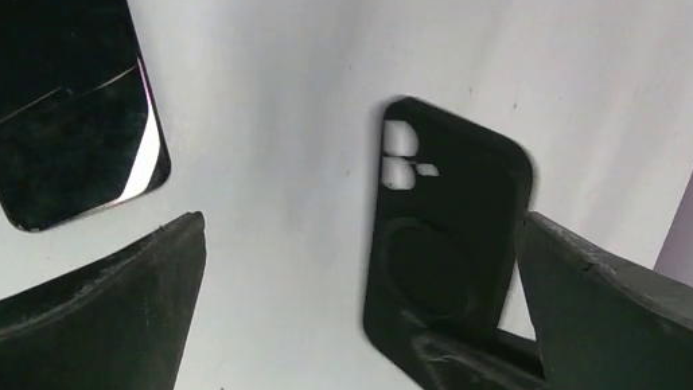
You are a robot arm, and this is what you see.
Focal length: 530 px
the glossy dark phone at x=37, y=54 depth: 20.6 centimetres
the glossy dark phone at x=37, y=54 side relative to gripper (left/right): left
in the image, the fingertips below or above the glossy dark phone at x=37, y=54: below
